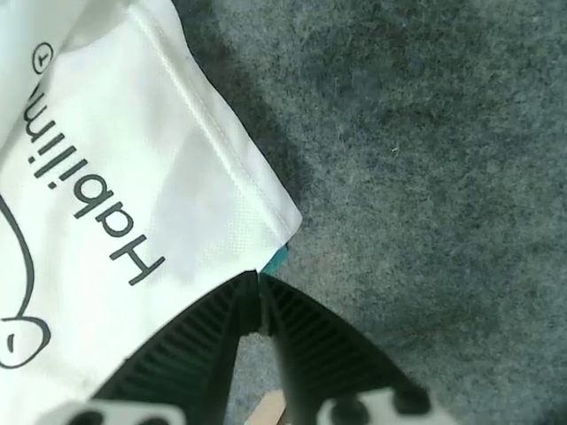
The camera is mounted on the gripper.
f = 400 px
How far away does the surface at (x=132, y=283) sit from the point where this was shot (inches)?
approx. 6.8 in
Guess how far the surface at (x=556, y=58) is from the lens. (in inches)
approx. 7.9 in
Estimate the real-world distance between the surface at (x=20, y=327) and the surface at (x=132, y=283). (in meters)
approx. 0.052 m
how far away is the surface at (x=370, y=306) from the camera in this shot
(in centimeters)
approx. 23.8 cm
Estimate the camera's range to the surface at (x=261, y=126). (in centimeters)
approx. 21.2 cm
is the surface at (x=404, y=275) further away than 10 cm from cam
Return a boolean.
true
